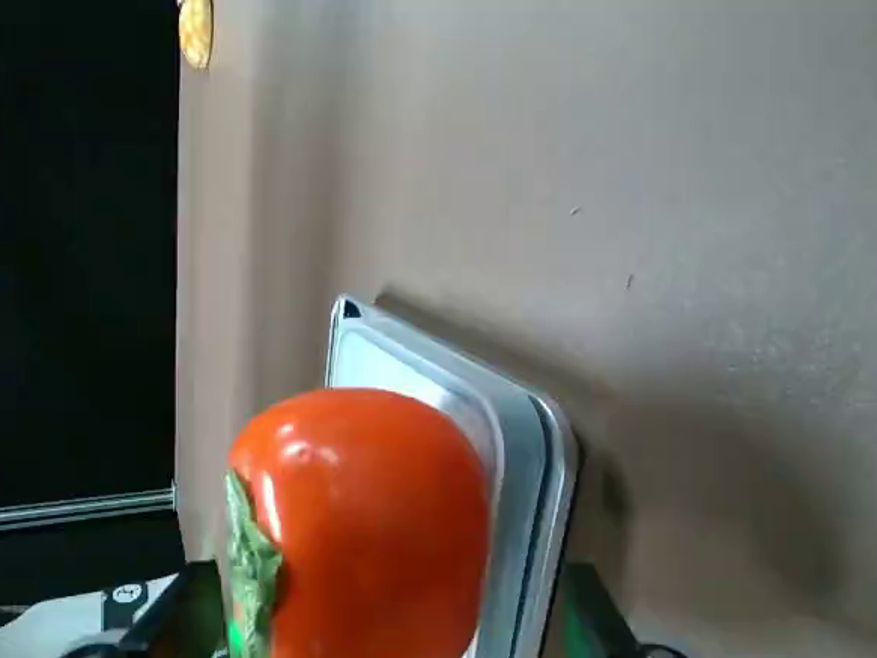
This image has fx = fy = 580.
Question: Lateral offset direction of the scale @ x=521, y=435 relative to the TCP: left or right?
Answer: Right

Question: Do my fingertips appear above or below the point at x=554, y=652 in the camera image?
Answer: Above

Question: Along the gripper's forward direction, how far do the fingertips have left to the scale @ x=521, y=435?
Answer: 1.4 centimeters

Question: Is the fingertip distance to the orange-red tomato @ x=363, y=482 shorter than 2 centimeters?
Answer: No

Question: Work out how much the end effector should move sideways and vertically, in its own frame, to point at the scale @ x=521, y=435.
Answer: Right by 3.5 centimeters, up by 3.3 centimeters

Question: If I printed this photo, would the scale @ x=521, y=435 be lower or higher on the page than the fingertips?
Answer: Higher

